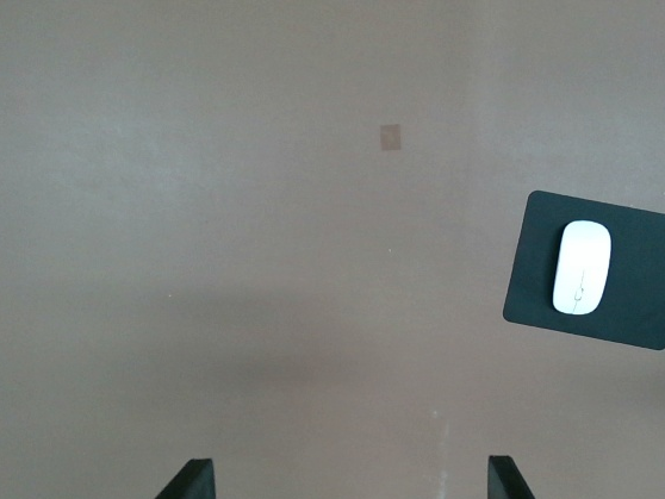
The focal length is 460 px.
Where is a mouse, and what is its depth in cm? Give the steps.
Location: (586, 241)
Endpoints: (574, 315), (590, 221)
Span in the image = √((590 - 574)² + (315 - 221)²) = 95 px
Actual span ≈ 11.3 cm
Depth = focal length · actual span / span in the image = 460 · 11.3 / 95 = 54.7 cm
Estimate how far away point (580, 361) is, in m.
0.579
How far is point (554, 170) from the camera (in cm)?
54.8
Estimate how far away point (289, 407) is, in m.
0.610
